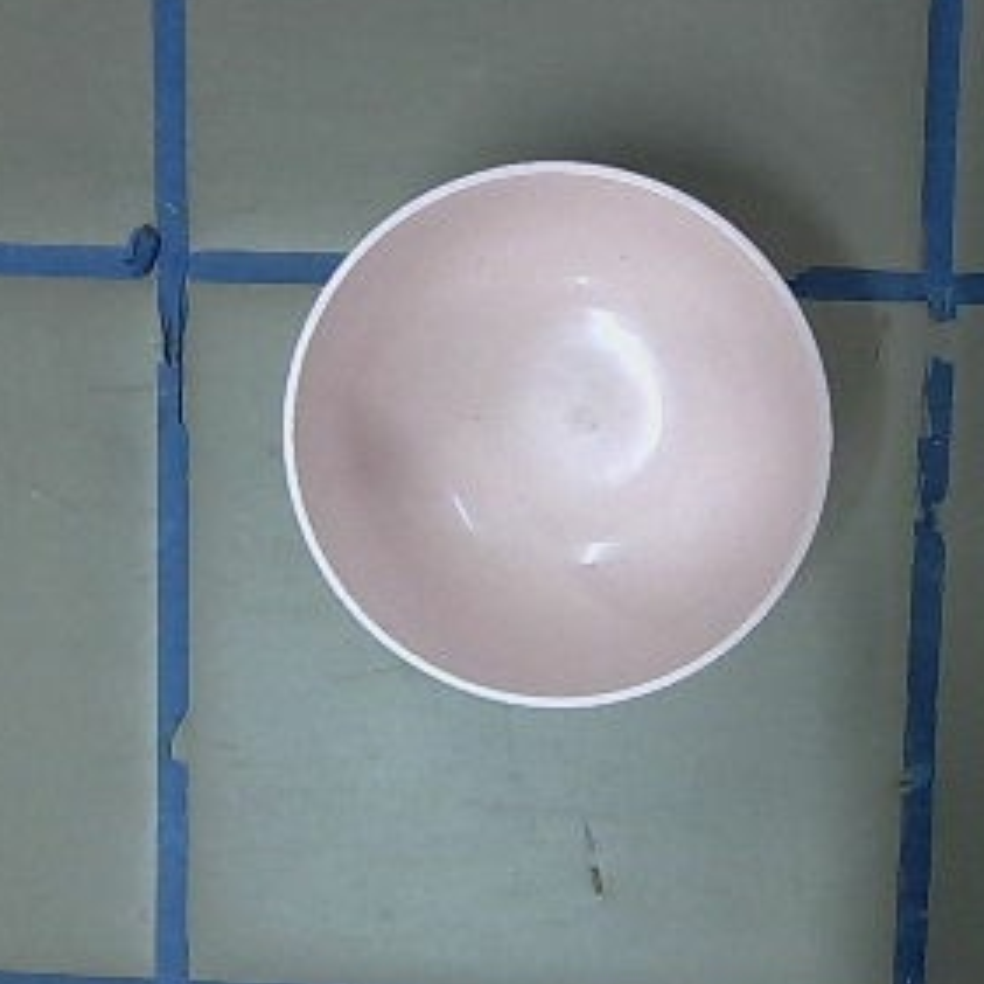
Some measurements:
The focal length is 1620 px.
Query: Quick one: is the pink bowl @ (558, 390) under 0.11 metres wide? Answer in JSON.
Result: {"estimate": false}
